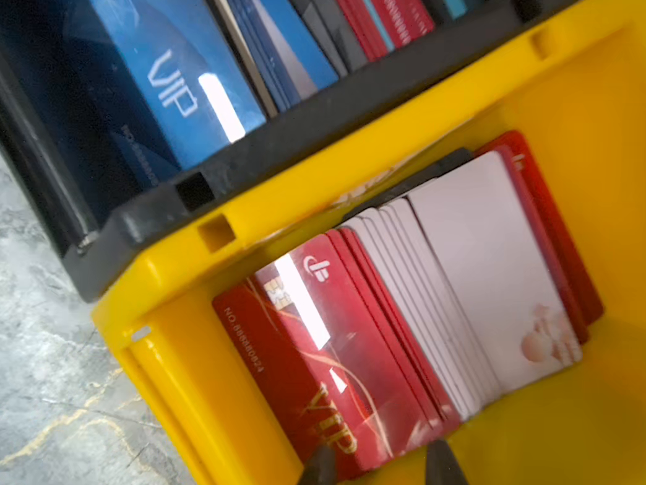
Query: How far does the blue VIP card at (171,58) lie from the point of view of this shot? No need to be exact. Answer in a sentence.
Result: The range from the camera to the blue VIP card at (171,58) is 6 in.
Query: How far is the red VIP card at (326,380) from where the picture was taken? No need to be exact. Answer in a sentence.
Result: By my estimate, the red VIP card at (326,380) is 6 in from the camera.
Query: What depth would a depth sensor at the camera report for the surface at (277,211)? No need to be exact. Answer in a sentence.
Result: The camera is separated from the surface at (277,211) by 4 in.
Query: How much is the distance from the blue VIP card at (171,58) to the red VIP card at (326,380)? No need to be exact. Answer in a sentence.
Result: The real-world distance between the blue VIP card at (171,58) and the red VIP card at (326,380) is approximately 5 in.
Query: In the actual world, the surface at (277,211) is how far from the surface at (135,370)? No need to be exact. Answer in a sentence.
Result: The distance from the surface at (277,211) to the surface at (135,370) is 3 in.
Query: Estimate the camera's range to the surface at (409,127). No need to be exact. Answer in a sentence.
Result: The z-distance from the camera to the surface at (409,127) is 4 in.
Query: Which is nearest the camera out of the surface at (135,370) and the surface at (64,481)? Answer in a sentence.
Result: In this photo, of the surface at (135,370) and the surface at (64,481), the one closer to the camera is the surface at (135,370).
